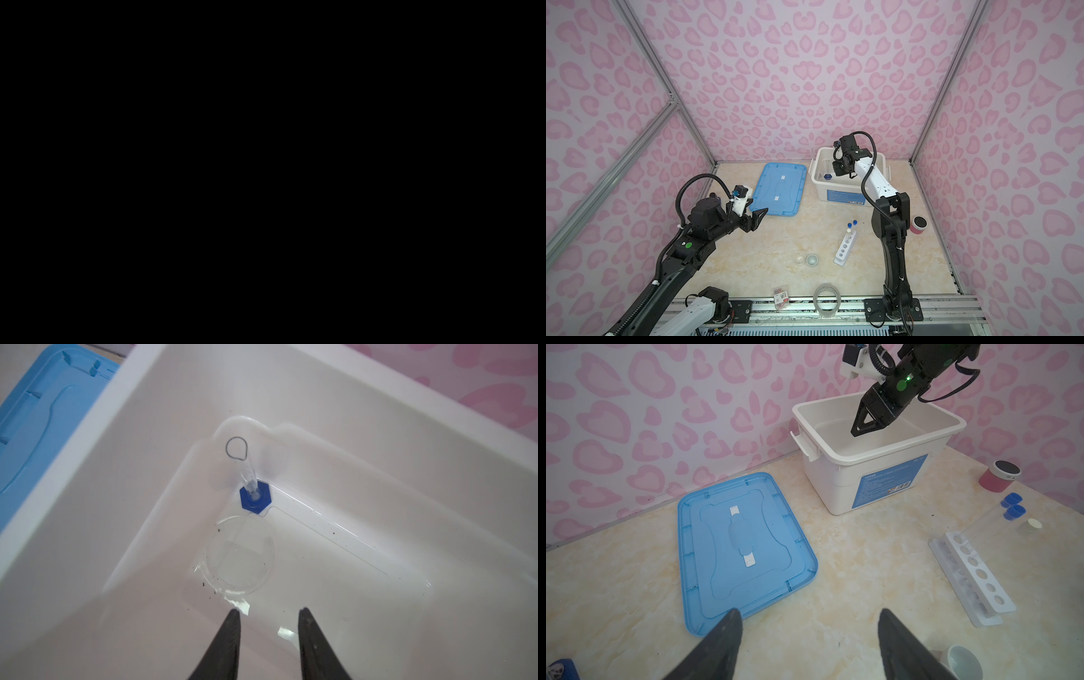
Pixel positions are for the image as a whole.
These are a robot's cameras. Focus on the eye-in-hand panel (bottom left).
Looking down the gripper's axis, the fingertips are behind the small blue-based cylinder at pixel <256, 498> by 16.8 cm.
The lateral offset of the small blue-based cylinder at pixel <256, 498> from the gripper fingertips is 1.3 cm to the left.
